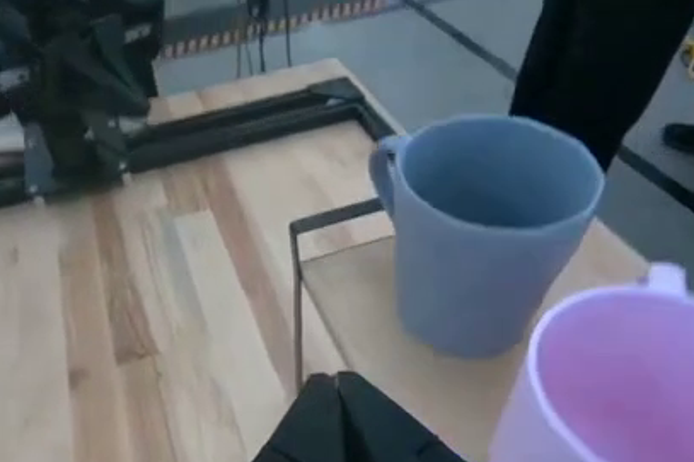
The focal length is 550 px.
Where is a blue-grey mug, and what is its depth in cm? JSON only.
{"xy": [486, 183], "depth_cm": 29.2}
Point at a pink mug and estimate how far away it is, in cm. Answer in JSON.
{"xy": [662, 406], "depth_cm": 21.8}
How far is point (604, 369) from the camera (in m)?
0.222
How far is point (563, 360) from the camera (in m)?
0.218
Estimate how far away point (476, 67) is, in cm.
255.0
